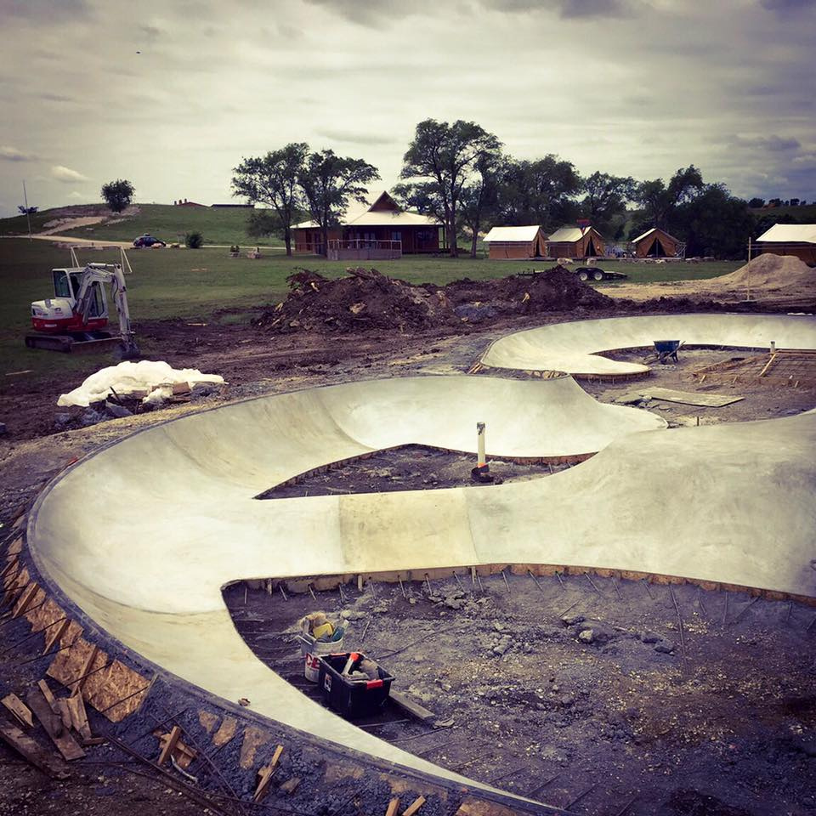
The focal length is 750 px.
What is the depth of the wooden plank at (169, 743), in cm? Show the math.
Opposite edges: (176, 725), (158, 764)
Physical size ~ 33.5 cm
Size in the image = sqrt((176 - 158)**2 + (764 - 725)**2) = 43 px
Depth = focal length * physical size / size in the image = 750 * 33.5 / 43 = 584.3 cm
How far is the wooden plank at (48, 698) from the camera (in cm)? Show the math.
Opposite edges: (39, 680), (59, 714)
Physical size ~ 35.1 cm
Size in the image = sqrt((59 - 39)**2 + (714 - 680)**2) = 39 px
Depth = focal length * physical size / size in the image = 750 * 35.1 / 39 = 675.0 cm
